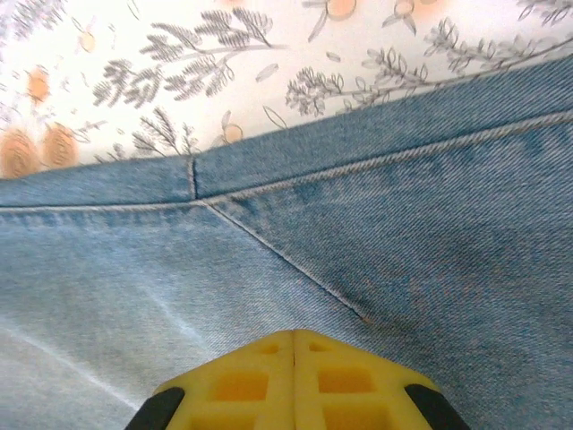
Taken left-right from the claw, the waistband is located 7.0 centimeters to the right.
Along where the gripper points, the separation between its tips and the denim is 4.7 centimeters.
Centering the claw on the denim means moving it 4.1 centimeters to the right and 1.1 centimeters up.
